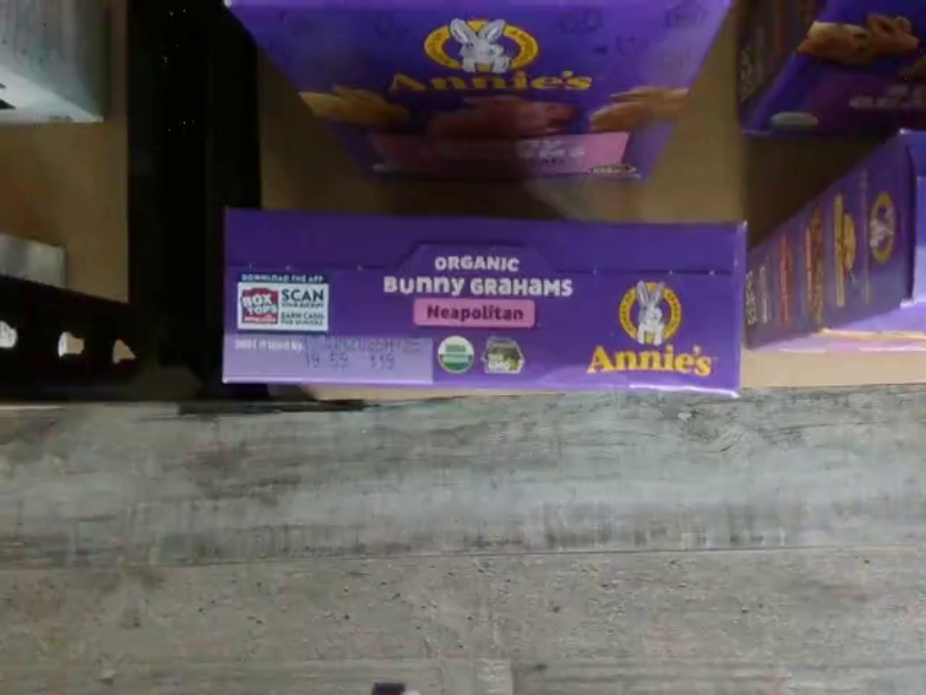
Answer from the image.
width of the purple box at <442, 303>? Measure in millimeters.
44
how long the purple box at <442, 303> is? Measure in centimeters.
13.5
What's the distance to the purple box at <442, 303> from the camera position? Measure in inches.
8.9
